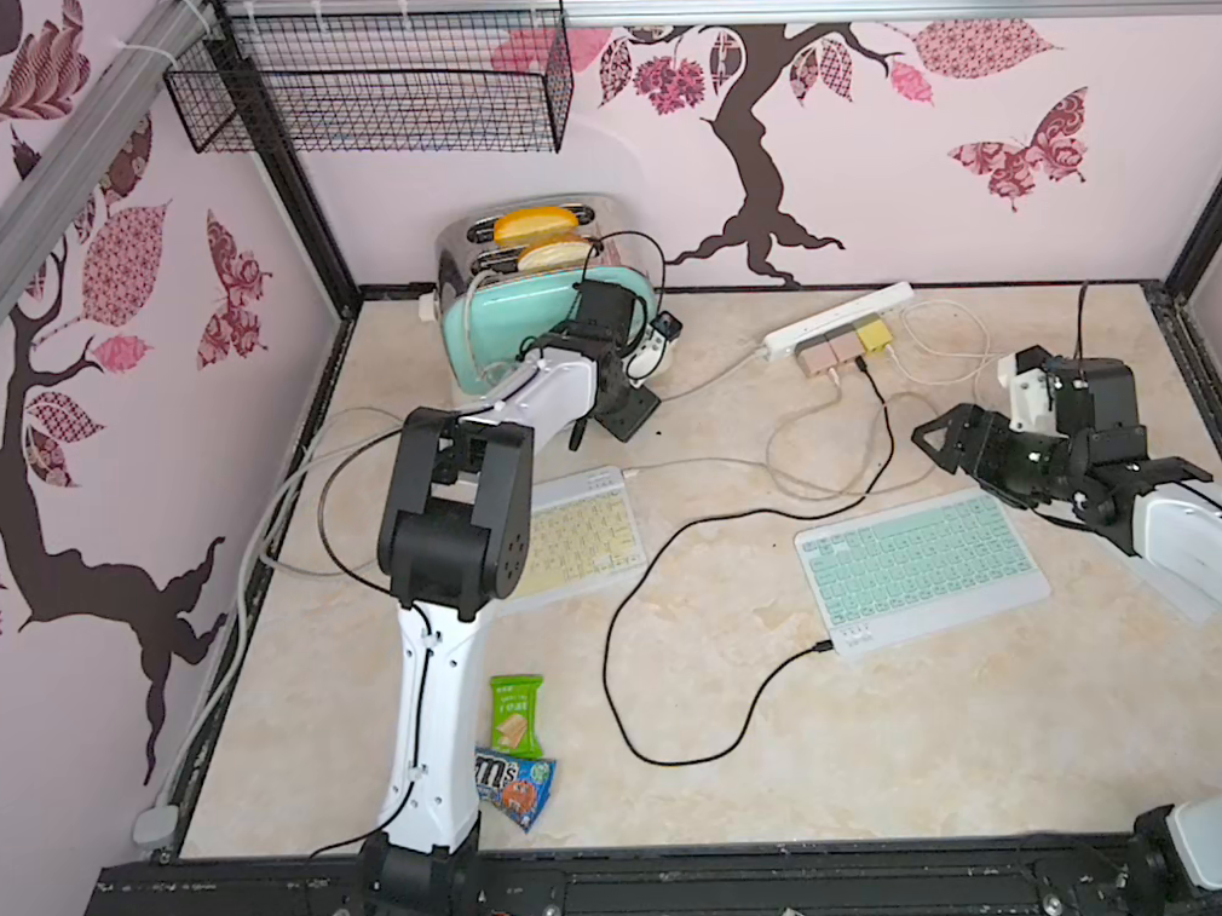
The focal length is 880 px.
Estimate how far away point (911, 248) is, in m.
1.242
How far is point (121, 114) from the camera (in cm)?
77.7
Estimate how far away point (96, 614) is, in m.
0.794
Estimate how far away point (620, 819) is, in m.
0.807
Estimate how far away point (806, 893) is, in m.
0.774
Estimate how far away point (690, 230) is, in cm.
121.6
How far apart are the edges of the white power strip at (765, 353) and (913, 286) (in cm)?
22.6
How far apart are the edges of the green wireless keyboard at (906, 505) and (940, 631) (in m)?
0.145
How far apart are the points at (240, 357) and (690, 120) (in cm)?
60.0
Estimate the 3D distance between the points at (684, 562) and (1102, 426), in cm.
46.9
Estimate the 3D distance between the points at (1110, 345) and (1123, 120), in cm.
29.3
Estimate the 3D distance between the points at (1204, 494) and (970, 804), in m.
0.384
